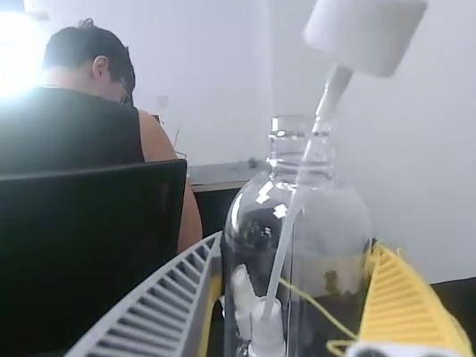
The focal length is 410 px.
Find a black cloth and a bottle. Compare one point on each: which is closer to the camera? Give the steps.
Black cloth: at (54, 129), depth ≈ 69.4 cm
Bottle: at (330, 247), depth ≈ 11.0 cm
Compare the depths: 11.0 < 69.4
Answer: bottle
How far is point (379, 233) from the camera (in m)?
1.433
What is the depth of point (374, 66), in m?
0.096
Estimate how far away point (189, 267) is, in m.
0.111
